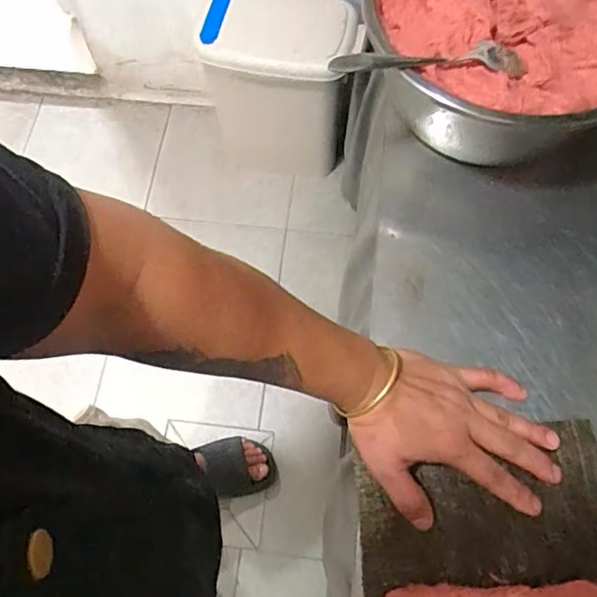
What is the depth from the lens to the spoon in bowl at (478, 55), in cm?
50.5
